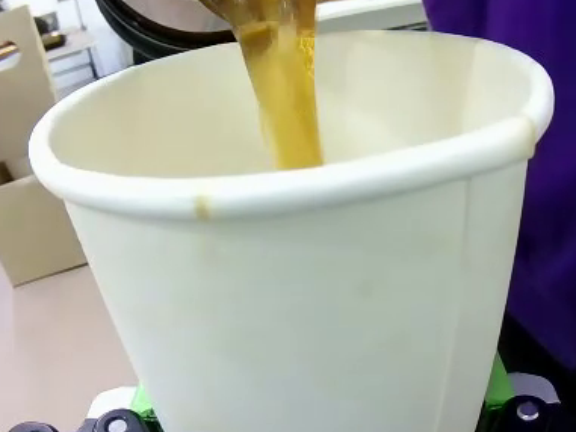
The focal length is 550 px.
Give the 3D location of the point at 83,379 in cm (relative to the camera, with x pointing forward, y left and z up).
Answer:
(33.0, 13.2, -10.7)

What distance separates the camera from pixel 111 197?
0.06m

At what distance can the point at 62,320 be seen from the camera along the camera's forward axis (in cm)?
39.1

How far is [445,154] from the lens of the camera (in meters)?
0.06

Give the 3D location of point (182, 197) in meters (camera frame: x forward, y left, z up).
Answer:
(0.060, 0.012, 0.002)

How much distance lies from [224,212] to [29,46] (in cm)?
47.6

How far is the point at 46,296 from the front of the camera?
425 mm

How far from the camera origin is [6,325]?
0.39m

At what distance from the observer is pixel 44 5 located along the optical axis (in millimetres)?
5527

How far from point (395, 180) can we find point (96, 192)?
0.04 m

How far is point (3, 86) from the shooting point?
45.1 cm

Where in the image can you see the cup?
(306, 304)

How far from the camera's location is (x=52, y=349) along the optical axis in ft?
1.18

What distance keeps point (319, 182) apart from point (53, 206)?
0.42m
